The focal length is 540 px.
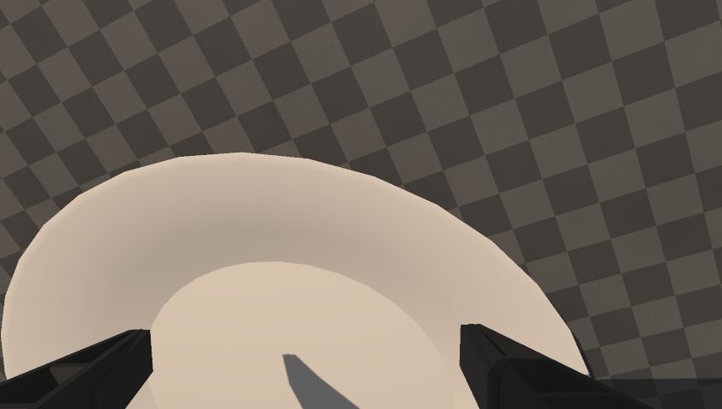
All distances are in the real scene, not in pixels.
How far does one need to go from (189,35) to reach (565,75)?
110 millimetres

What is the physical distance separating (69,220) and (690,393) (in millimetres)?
217

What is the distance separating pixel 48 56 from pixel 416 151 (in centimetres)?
12.0

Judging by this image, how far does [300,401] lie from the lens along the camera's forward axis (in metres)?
0.212

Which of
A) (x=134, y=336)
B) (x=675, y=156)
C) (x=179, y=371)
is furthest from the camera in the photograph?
(x=179, y=371)

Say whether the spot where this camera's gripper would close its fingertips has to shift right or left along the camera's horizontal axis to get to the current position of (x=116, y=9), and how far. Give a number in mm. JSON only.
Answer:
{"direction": "left", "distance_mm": 59}

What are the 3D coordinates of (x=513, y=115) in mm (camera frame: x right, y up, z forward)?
(45, 26, 156)

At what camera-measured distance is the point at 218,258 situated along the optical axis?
0.613 ft

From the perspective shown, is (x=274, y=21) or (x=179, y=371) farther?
(x=179, y=371)

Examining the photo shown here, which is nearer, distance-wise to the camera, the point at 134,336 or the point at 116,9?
the point at 134,336

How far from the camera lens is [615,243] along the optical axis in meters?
0.169

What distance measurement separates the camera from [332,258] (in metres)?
0.179

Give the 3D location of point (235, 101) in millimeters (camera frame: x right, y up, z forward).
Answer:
(-39, 32, 167)

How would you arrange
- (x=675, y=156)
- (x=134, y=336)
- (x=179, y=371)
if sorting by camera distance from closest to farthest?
(x=134, y=336) → (x=675, y=156) → (x=179, y=371)

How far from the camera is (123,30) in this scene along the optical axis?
0.163m

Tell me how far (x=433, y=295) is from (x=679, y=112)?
0.089 m

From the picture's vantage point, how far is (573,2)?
141 mm

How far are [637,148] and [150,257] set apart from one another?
160 mm

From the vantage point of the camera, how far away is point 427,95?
15.8 cm

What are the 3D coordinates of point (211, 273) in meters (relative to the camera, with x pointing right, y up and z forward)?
(-0.054, -0.025, 0.192)

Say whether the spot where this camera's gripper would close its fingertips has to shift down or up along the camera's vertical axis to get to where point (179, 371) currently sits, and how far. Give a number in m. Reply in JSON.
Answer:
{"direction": "down", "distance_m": 0.029}

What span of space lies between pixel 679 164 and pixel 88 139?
0.612 ft

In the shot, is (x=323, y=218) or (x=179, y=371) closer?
(x=323, y=218)

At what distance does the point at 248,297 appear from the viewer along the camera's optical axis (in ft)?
0.637

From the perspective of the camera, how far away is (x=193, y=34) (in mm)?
160

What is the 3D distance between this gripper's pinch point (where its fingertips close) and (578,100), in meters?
0.102

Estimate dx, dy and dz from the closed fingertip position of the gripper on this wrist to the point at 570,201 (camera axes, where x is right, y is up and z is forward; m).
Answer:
(0.079, 0.038, 0.024)
